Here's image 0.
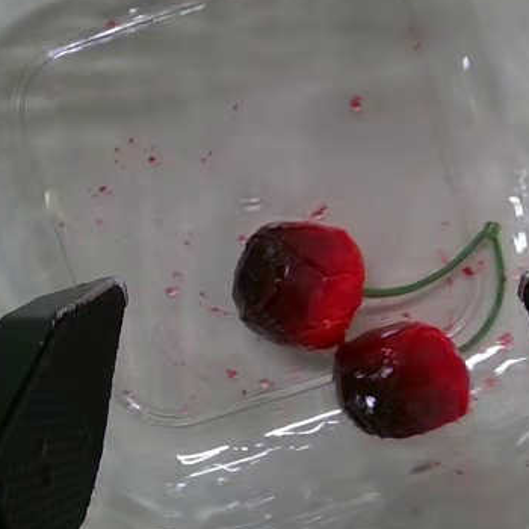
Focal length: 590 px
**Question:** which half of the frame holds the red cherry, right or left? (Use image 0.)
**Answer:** right

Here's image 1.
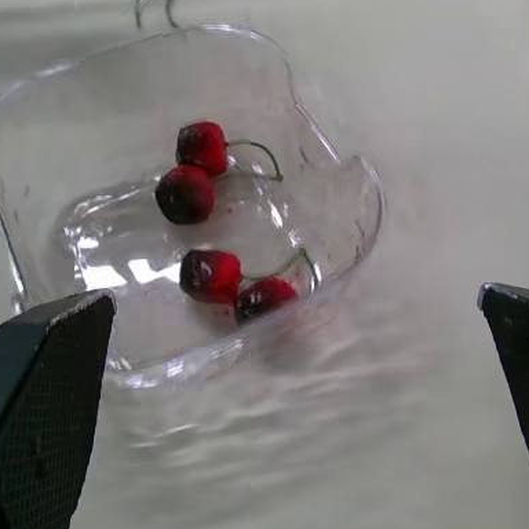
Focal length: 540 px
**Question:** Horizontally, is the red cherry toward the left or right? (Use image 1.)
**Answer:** left

